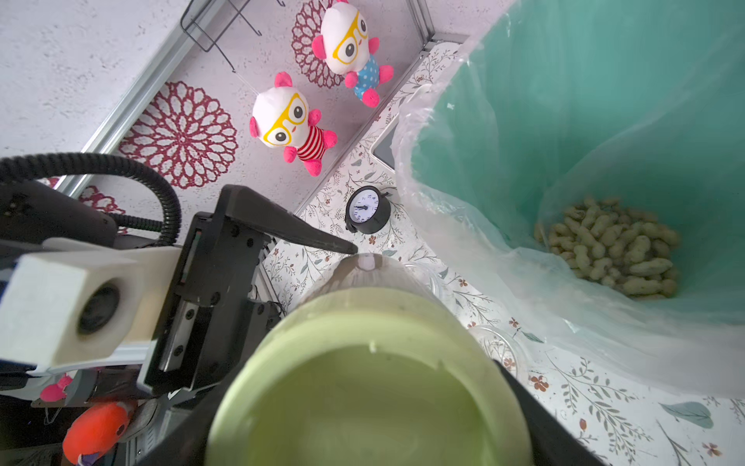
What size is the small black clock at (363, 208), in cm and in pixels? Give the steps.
Real size ≈ 9.4 cm
Opposite edges: (346, 207), (390, 212)
Size in the image = √((390 - 346)² + (212 - 207)²) = 44 px
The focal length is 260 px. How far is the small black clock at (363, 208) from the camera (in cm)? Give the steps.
Distance = focal length · real size / size in the image = 260 · 9.4 / 44 = 55.5 cm
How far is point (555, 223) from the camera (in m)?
0.34
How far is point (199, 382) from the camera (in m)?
0.15
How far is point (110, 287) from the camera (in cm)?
9.4
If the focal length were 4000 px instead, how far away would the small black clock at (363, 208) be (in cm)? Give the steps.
Distance = focal length · real size / size in the image = 4000 · 9.4 / 44 = 854.5 cm
